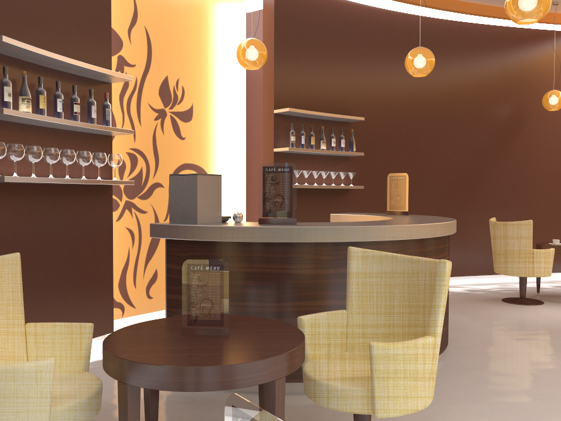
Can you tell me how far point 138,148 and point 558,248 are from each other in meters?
5.03

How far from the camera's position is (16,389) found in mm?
2067

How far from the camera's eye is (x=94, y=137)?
4.64 m

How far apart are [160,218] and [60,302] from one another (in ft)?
6.59

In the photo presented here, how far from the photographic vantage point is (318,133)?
23.0ft

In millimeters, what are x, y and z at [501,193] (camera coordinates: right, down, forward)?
(3315, -255, 8355)

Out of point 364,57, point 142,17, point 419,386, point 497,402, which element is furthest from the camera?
point 364,57

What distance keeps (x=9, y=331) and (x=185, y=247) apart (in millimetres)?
1318

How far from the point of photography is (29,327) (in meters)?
2.69

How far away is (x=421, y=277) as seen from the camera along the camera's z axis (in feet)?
9.22

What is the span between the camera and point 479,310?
6.27 m

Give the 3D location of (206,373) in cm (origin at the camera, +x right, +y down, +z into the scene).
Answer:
(-27, 59, 203)

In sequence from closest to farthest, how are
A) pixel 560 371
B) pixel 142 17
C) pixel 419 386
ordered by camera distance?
pixel 419 386
pixel 560 371
pixel 142 17

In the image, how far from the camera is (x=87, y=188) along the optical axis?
457 cm

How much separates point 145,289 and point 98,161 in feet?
6.66

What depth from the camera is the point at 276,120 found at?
258 inches

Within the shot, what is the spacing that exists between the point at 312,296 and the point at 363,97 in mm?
4421

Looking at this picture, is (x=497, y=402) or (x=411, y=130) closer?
(x=497, y=402)

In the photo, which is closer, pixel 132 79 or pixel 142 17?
pixel 132 79

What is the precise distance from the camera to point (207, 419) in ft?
10.6

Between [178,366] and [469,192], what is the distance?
22.9 feet

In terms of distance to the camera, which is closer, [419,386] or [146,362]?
[146,362]

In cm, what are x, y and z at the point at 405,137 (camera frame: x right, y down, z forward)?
(174, -101, 777)
